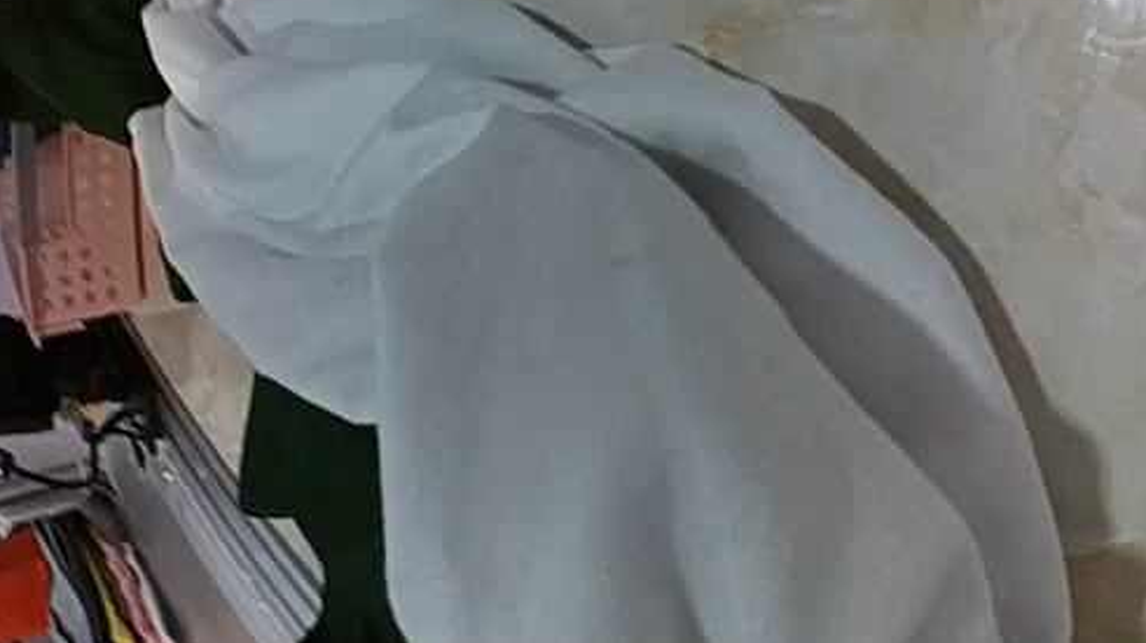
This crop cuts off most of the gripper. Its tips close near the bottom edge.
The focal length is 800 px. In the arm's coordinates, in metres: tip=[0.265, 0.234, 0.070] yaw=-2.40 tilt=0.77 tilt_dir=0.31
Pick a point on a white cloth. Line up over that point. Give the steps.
White cloth: at (595, 541)
Going straight down, the gripper lands at: (861, 467)
Offset right in the picture ≈ -0.001 m
Offset up in the picture ≈ 0.017 m, after correcting for the viewing angle (in raw pixels, the point is below the landing spot)
Picture right, in the arm's axes = (cos(yaw), sin(yaw)) = (cos(-2.40), sin(-2.40)) = (-0.737, -0.675)
Picture up, in the arm's axes = (-sin(yaw), cos(yaw)) = (0.675, -0.737)
Move = offset right × picture right + offset up × picture up = -0.001 × (-0.737, -0.675) + 0.017 × (0.675, -0.737) = (0.012, -0.012) m
New position = tip + move = (0.265, 0.234) + (0.012, -0.012) = (0.277, 0.222) m
Distance to move = √(0.012² + (-0.012)²) = 0.017 m
Already lined up (within 0.02 m)? 0.017 < 0.02, so yes
